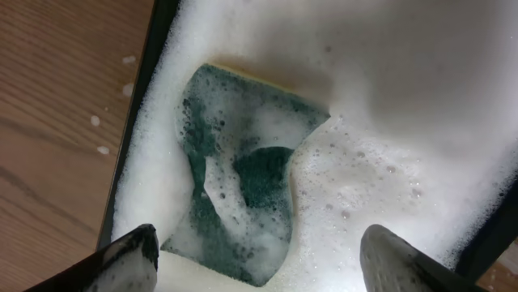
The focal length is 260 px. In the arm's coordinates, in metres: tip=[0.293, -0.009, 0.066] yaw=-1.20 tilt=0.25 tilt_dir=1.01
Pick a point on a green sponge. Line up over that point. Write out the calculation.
Green sponge: pixel (243, 186)
Spot straight below the gripper: (272, 187)
Error right in the picture: about -0.016 m
Error up in the picture: about 0.001 m
Picture right, in the arm's axes = (cos(yaw), sin(yaw)) = (cos(-1.20), sin(-1.20)) = (0.362, -0.932)
Picture up, in the arm's axes = (-sin(yaw), cos(yaw)) = (0.932, 0.362)
Move = error right * picture right + error up * picture up = -0.016 * (0.362, -0.932) + 0.001 * (0.932, 0.362) = (-0.005, 0.015) m
Goal = tip + move = (0.293, -0.009) + (-0.005, 0.015) = (0.288, 0.006) m
Length of the move = sqrt((-0.005)^2 + 0.015^2) = 0.016 m
Lined up to begin with (within 0.02 m)? 0.016 < 0.02, so yes
